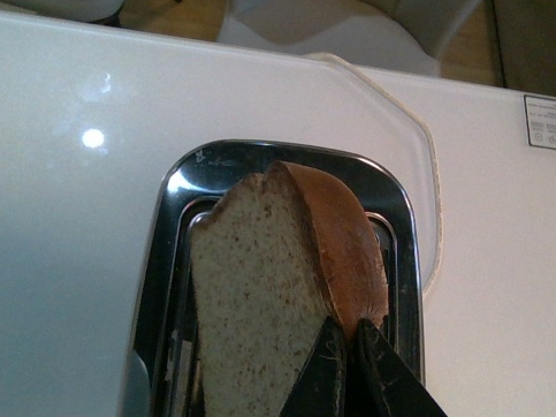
Distance (the bread at (259,309), the chair at (368,2)): 99 cm
Distance (the spot at (28,131), the spot at (382,410)): 49 cm
Distance (the spot at (152,52), the spot at (519,408)): 53 cm
Distance (the spot at (480,365), the spot at (463,190)): 19 cm
depth excess of the spot at (406,255) over the bread at (259,309): 12 cm
distance from camera to the chair at (368,2): 99 cm
